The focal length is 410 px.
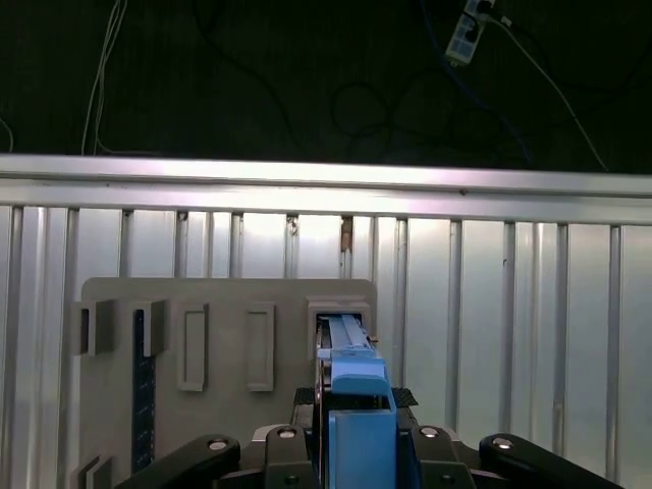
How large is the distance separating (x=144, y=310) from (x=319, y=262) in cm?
12.2

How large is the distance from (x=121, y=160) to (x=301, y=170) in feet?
0.427

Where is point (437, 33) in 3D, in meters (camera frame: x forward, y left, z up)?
(1.144, -0.323, 0.621)

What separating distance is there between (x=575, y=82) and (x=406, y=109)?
0.498 meters

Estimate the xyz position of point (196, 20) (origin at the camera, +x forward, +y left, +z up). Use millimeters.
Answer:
(1142, 366, 656)

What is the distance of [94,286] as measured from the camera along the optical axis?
28.4 cm

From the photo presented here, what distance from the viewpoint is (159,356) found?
279mm

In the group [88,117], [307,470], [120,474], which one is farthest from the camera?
[88,117]

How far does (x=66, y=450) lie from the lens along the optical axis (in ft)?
0.932

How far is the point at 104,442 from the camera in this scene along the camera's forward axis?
279 mm

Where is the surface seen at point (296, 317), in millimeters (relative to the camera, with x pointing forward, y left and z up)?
(283, 19, -47)

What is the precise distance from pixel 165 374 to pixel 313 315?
114 millimetres

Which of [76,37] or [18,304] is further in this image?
[76,37]

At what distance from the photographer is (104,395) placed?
0.280 meters

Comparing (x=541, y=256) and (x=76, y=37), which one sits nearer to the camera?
(x=541, y=256)

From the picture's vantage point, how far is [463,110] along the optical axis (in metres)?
1.143

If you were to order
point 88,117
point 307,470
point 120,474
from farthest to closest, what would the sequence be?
point 88,117 > point 120,474 > point 307,470

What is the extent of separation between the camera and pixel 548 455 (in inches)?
4.01

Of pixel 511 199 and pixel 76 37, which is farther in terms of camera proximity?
pixel 76 37

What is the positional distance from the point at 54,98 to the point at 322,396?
1347 millimetres

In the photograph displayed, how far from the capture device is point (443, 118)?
44.92 inches

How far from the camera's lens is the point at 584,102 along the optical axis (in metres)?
1.151

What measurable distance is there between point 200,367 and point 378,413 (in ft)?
0.605
